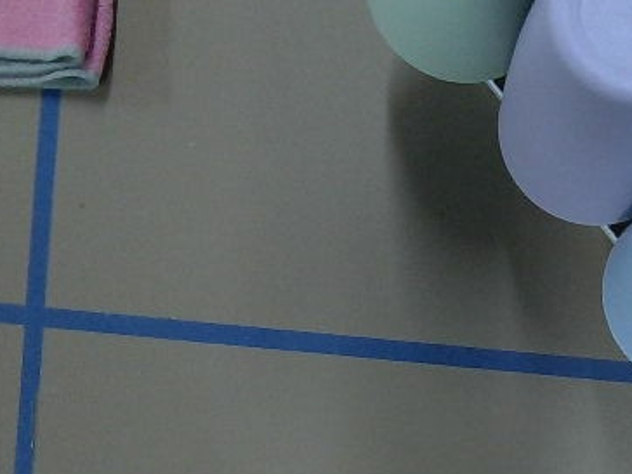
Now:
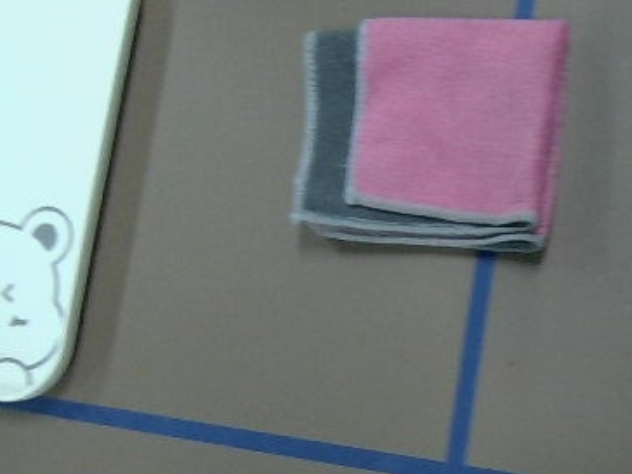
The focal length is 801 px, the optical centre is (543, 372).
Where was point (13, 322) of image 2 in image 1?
out of view
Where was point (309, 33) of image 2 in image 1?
out of view
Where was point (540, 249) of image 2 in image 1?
[99, 85]
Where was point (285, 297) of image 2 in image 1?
out of view
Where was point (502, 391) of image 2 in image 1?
[77, 233]
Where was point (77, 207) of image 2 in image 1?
out of view
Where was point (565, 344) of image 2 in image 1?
[135, 183]
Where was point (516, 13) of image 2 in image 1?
out of view
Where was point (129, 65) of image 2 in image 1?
out of view
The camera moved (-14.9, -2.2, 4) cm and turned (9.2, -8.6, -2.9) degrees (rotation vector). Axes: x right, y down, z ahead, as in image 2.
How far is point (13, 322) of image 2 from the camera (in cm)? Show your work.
Match in image 1: out of view, so can't triangulate
Depth ≈ 44.0 cm
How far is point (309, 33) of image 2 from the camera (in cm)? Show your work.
Match in image 1: out of view, so can't triangulate
Depth ≈ 42.7 cm
